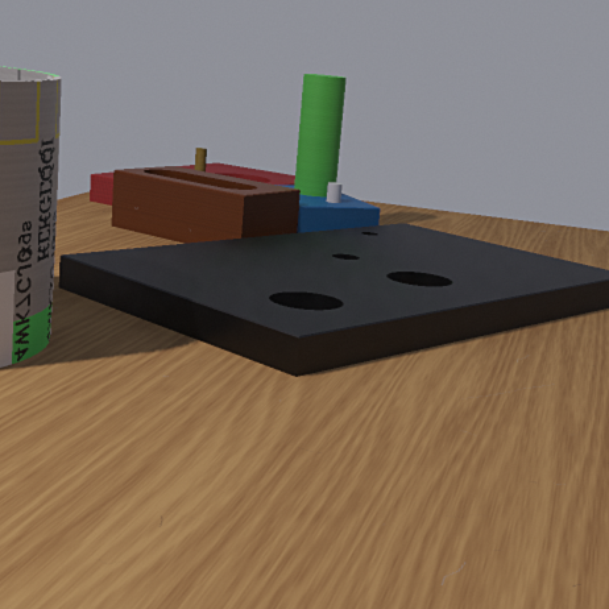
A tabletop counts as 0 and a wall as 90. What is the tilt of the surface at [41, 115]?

approximately 90 deg

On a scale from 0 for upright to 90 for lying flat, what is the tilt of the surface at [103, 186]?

approximately 0 deg

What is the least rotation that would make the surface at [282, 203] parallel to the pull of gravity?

approximately 0 deg

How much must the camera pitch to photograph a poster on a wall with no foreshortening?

approximately 14 deg

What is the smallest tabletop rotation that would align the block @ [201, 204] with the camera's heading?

approximately 55 deg

